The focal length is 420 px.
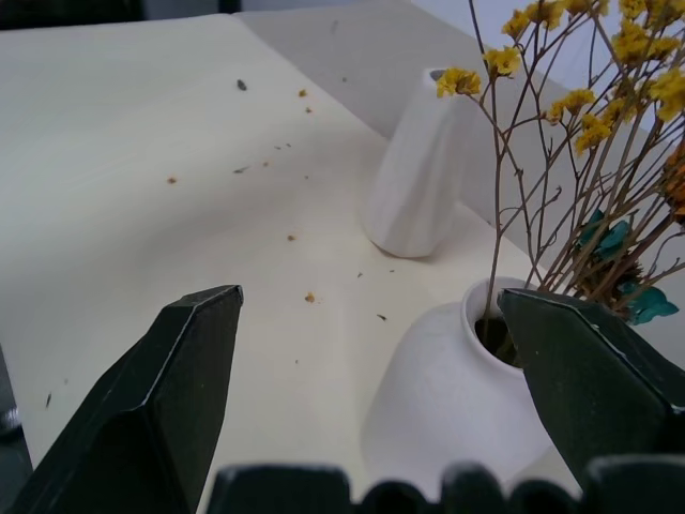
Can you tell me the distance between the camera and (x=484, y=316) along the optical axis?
182 mm

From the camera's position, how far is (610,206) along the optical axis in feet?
0.474

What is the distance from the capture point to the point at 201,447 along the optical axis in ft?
0.238

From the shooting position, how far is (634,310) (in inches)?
5.98

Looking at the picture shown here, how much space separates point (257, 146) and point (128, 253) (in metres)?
0.187

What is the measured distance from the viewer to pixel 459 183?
33.9 centimetres

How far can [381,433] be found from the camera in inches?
8.77

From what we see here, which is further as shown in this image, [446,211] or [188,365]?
[446,211]

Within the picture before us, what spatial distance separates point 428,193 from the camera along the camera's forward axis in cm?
33.2

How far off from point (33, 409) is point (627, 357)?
298mm

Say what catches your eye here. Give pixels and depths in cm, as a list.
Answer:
- squat vase (450,396): 17.7 cm

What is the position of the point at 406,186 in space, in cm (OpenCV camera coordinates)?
(5.4, -5.5, 33.4)

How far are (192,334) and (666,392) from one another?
0.239 feet

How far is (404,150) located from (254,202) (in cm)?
15.1

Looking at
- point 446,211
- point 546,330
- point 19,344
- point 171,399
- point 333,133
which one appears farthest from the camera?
point 333,133

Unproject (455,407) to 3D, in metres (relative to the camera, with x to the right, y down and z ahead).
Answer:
(0.049, 0.063, 0.176)

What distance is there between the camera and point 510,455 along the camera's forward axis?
176mm

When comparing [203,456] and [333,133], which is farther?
[333,133]
